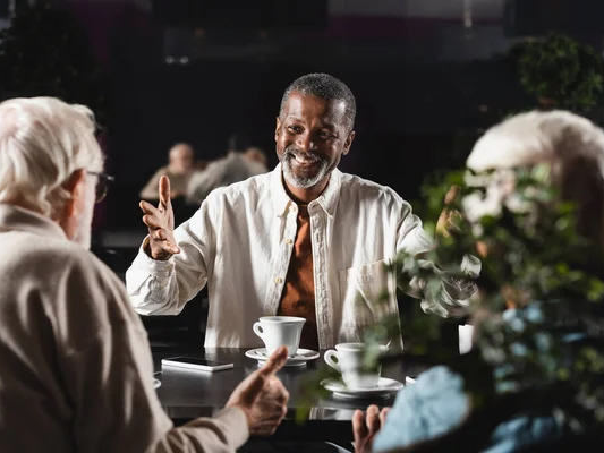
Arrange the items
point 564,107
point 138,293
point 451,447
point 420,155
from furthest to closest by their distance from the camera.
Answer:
point 420,155 → point 564,107 → point 138,293 → point 451,447

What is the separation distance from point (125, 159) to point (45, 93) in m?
1.06

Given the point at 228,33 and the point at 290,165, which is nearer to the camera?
the point at 290,165

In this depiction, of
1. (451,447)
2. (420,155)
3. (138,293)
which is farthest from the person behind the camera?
(420,155)

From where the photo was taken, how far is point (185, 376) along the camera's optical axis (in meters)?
2.22

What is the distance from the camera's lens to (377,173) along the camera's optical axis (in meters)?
6.13

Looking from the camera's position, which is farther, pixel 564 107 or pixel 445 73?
pixel 445 73

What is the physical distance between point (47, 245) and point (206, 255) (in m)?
1.53

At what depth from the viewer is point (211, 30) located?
6.17 m

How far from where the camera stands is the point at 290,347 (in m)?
2.36

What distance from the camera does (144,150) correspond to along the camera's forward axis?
6224 millimetres

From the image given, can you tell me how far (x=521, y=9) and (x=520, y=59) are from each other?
0.91 meters

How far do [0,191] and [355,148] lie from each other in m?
4.74

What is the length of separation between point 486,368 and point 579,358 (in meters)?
0.11

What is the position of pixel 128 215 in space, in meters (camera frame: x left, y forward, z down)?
(1.16, 6.19, -0.07)

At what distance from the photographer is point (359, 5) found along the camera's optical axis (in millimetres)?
6262

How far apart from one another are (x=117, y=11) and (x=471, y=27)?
94.3 inches

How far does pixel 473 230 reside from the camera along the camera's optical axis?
3.52ft

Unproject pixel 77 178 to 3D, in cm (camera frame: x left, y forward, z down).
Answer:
(38, 158, -8)

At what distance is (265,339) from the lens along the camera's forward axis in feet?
7.77

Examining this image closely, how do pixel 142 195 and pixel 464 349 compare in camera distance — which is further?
pixel 142 195

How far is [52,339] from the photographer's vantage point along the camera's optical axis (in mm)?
1419

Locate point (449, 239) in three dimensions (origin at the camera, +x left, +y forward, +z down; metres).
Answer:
(-0.17, 1.10, 0.02)
